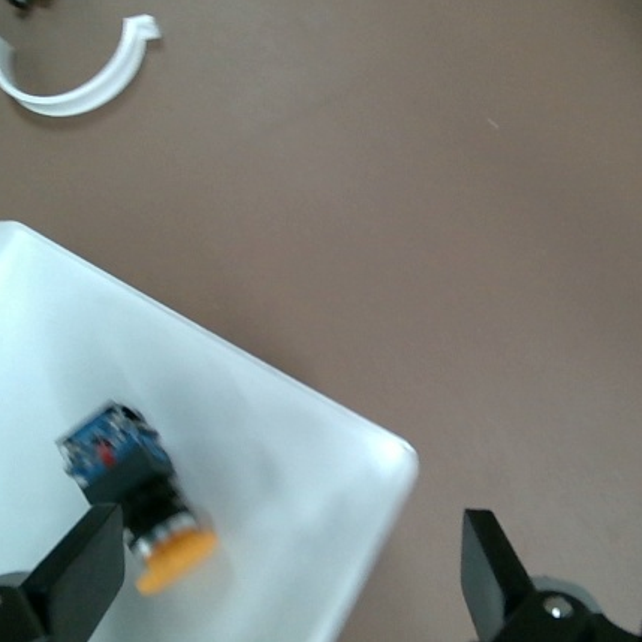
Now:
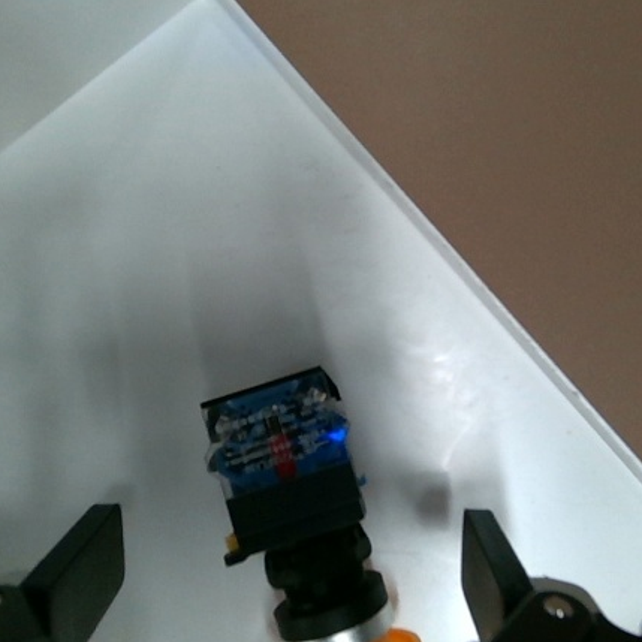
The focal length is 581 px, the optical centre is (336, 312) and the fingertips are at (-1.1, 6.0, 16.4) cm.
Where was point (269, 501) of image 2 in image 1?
[104, 482]
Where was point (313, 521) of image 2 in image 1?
[129, 483]
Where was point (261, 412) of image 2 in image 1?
[89, 437]
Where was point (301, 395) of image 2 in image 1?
[109, 421]
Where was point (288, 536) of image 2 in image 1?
[118, 496]
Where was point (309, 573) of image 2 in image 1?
[132, 510]
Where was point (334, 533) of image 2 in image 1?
[143, 486]
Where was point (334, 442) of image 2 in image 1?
[131, 439]
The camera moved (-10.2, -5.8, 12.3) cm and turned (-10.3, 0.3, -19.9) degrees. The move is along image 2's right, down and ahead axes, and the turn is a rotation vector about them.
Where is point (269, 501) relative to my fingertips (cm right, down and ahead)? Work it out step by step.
In image 1: (104, 482)
Lens distortion: small
Without the rotation = (104, 482) rotated by (10.3, -0.3, 19.9) degrees = (80, 289)
Shift in y = 289 - 501 = -212 px
Pixels from centre = 289 - 312 = -23 px
Depth = (focal length * move down - pixels from centre * move ahead) / shift = (581 * (-5.8) - (-23) * 12.3) / (-212) = (-3369.8 - (-282.9)) / (-212) = -3086.9 / (-212) = 14.6 cm
Right of the camera = (x - centre x) * depth / focal length = (269 - 336) * 14.6 / 581 = -1.7 cm
Down from the camera = (y - centre y) * depth / focal length = (501 - 312) * 14.6 / 581 = 4.7 cm
From the fingertips = (right, down, depth) - fingertips = (-1.7, 4.7, 14.6) - (-1.1, 6.0, 16.4) = (-0.6, -1.3, -1.8) cm
Between the fingers? maybe
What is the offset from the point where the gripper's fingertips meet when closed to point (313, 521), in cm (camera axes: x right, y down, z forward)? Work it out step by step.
In image 1: (129, 483)
Lens distortion: small
Without the rotation = (129, 483) rotated by (10.3, -0.3, 19.9) degrees = (104, 298)
Shift in y = 298 - 521 = -223 px
Pixels from centre = 298 - 312 = -14 px
Depth = (focal length * move down - pixels from centre * move ahead) / shift = (581 * (-5.8) - (-14) * 12.3) / (-223) = (-3369.8 - (-172.2)) / (-223) = -3197.6 / (-223) = 14.3 cm
Right of the camera = (x - centre x) * depth / focal length = (313 - 336) * 14.3 / 581 = -0.6 cm
Down from the camera = (y - centre y) * depth / focal length = (521 - 312) * 14.3 / 581 = 5.1 cm
From the fingertips = (right, down, depth) - fingertips = (-0.6, 5.1, 14.3) - (-1.1, 6.0, 16.4) = (0.5, -0.9, -2.1) cm
Between the fingers? maybe
